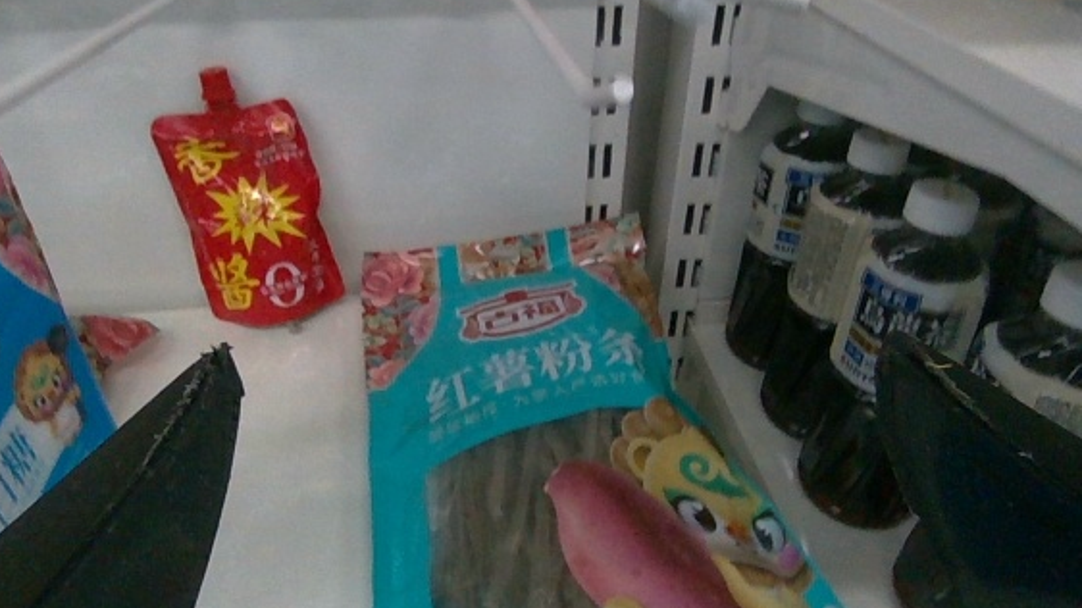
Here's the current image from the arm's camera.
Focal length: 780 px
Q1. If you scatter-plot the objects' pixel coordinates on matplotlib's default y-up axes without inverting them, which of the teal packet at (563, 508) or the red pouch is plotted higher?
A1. The teal packet

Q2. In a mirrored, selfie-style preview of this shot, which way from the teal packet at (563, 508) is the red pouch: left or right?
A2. Right

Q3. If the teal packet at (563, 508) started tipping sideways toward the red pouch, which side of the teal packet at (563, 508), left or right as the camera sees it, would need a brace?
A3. Left

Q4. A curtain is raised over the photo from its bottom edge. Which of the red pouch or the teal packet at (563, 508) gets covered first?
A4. The teal packet

